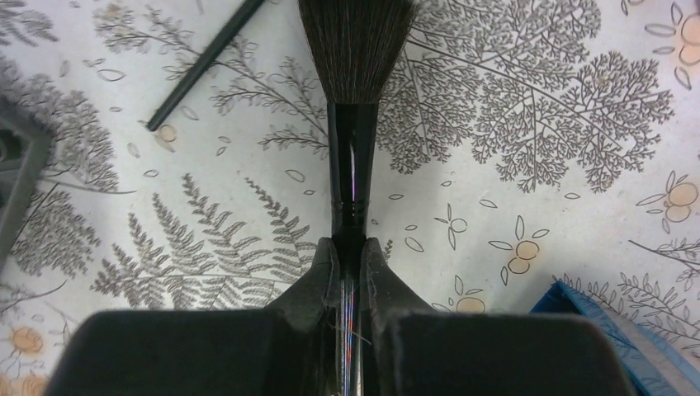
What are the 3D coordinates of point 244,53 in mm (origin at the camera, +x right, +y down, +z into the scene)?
(-43, -58, 139)

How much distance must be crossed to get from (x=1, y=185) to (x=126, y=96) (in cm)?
7.7

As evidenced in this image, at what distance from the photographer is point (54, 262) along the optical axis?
0.183 metres

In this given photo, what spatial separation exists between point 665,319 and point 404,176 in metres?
0.133

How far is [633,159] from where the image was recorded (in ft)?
0.447

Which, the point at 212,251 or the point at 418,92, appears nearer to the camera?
the point at 418,92

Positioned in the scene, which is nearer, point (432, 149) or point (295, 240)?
point (432, 149)

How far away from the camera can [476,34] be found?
12.8cm

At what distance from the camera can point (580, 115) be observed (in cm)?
13.3

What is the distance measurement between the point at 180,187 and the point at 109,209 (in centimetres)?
4.0

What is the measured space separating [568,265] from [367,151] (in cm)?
10.2

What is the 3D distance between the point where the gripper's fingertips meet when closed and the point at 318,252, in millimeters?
28

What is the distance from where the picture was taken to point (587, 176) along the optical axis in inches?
5.52

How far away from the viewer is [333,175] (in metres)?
0.130

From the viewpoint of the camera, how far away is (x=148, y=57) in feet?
0.472

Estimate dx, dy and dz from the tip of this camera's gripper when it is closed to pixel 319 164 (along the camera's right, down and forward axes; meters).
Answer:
(-0.013, -0.034, 0.001)

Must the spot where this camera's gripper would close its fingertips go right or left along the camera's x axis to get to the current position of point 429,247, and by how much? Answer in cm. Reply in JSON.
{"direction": "right", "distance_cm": 3.4}

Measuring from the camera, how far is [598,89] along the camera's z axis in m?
0.130

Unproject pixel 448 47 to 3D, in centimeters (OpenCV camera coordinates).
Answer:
(3.5, -5.7, 13.1)

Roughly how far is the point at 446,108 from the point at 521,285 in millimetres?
85

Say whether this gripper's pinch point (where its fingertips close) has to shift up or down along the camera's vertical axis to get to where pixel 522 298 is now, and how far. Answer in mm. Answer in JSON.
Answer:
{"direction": "down", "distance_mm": 25}

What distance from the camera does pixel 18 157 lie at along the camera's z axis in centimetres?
15.7

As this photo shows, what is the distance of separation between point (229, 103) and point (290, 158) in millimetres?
33

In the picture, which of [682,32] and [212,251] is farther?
[212,251]

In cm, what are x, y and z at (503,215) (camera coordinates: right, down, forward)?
(6.3, 0.6, 14.9)
